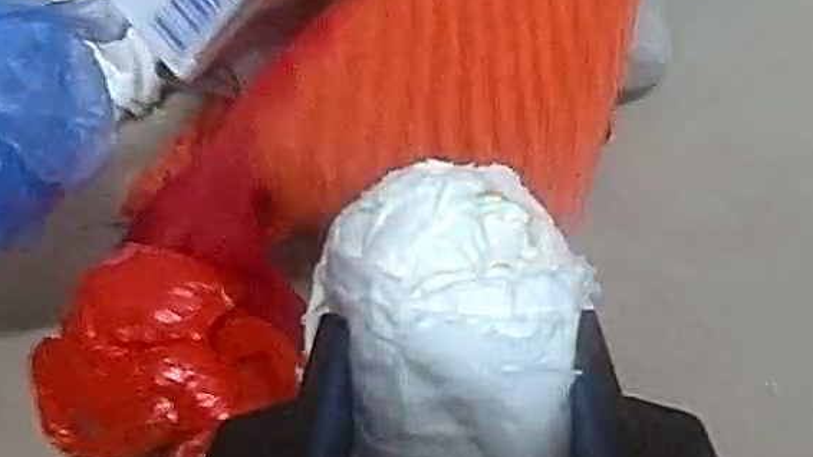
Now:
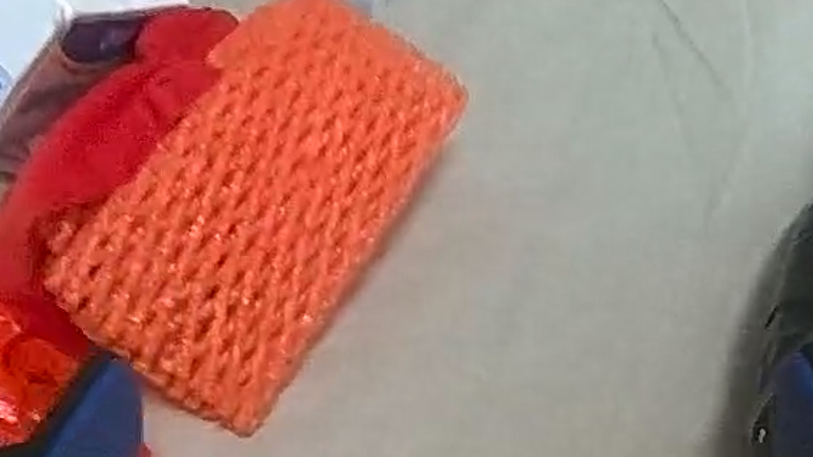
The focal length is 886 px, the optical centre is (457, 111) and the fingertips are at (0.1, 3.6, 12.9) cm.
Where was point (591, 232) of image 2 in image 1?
out of view
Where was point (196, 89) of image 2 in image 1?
[442, 15]
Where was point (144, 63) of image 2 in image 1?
out of view
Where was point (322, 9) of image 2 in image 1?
out of view
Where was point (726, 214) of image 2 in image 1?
out of view
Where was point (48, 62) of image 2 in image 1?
out of view
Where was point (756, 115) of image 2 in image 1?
out of view
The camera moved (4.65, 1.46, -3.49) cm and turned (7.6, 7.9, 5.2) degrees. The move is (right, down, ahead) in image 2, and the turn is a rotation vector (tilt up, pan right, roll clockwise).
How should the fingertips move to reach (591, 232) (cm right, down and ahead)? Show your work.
Match in image 1: out of view, so can't triangulate
Estimated depth ≈ 26.9 cm
Right of the camera = (x - centre x) · depth / focal length = (591 - 457) · 26.9 / 886 = 4.1 cm
Down from the camera = (y - centre y) · depth / focal length = (232 - 111) · 26.9 / 886 = 3.7 cm
From the fingertips = (right, down, depth) - fingertips = (4.1, 3.7, 26.9) - (0.1, 3.6, 12.9) = (4.0, 0.1, 14.0) cm
Between the fingers? no
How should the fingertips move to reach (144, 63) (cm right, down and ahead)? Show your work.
Match in image 1: out of view, so can't triangulate
Estimated depth ≈ 27.3 cm
Right of the camera ≈ -10.1 cm
Down from the camera ≈ -1.5 cm
From the fingertips = (right, down, depth) - fingertips = (-10.1, -1.5, 27.3) - (0.1, 3.6, 12.9) = (-10.2, -5.1, 14.4) cm
Between the fingers? no
